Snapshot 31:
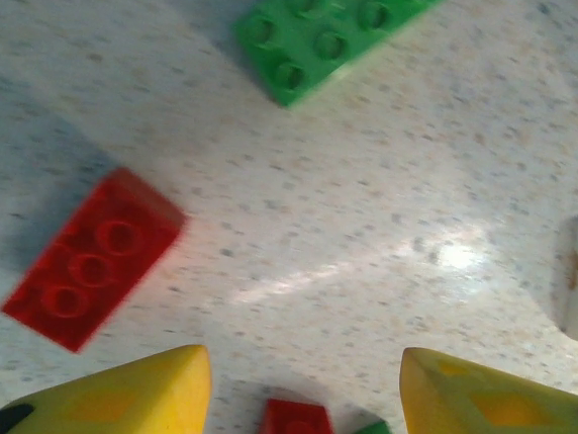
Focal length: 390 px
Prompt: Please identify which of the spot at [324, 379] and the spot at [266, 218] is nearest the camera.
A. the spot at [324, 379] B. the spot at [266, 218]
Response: B

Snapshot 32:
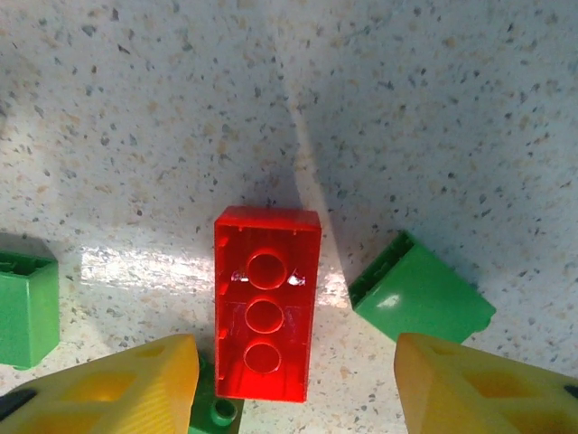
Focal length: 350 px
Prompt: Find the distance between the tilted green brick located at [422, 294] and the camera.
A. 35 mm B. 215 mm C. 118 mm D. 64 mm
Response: C

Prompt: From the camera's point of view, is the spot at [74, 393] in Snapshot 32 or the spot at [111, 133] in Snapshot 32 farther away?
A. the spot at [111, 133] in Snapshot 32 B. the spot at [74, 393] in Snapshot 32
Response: A

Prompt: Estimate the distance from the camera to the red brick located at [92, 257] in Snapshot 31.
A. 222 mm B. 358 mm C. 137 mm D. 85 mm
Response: C

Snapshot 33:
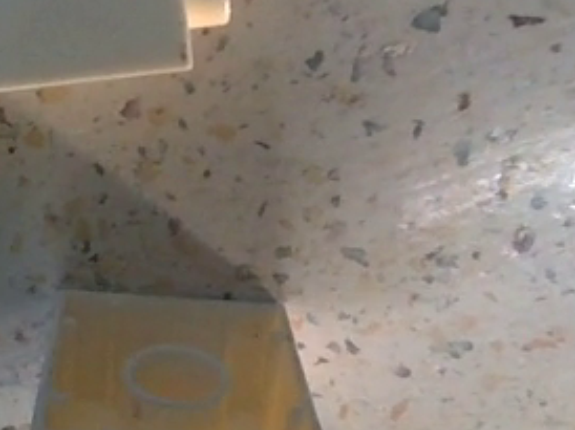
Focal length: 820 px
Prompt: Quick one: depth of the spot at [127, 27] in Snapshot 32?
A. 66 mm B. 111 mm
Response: B

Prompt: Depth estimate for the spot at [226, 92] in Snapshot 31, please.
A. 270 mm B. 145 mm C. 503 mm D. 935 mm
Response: B

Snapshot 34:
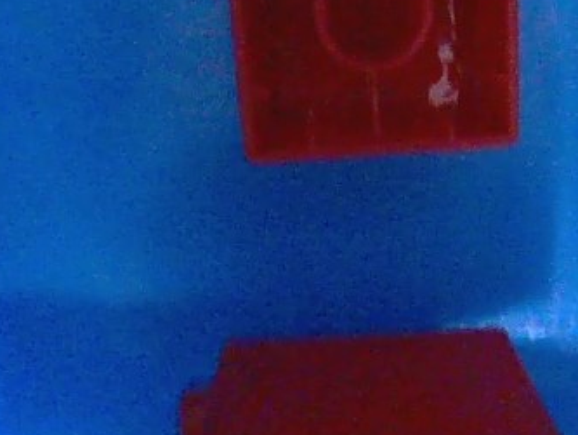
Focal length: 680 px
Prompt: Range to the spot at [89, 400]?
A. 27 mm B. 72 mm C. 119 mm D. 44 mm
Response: C

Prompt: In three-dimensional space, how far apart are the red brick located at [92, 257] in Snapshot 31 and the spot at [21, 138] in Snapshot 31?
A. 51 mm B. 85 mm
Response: A

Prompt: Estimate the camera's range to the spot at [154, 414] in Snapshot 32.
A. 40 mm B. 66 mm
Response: B

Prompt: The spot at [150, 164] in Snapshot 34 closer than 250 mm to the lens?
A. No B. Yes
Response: B

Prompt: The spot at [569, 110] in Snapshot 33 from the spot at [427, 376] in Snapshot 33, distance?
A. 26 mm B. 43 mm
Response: B

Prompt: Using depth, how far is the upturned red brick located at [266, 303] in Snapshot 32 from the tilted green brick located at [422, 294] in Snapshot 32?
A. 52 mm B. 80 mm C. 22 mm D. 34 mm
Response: A

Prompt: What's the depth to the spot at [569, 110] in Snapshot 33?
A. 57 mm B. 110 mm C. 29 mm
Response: B

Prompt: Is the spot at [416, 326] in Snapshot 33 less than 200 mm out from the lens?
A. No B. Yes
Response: B

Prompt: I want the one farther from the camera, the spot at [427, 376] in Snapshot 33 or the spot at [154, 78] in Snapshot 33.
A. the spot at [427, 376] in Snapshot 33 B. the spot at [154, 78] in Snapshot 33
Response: A

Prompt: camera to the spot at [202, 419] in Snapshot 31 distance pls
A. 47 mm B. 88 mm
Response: B

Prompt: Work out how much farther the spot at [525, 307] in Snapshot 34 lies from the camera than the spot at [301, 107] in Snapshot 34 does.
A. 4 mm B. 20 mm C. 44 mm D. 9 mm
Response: B

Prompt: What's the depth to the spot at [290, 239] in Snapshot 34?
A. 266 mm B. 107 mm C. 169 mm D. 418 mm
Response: B

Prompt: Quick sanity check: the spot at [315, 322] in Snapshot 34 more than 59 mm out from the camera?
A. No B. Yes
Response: B

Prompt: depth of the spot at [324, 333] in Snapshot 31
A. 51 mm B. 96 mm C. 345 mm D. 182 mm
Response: D

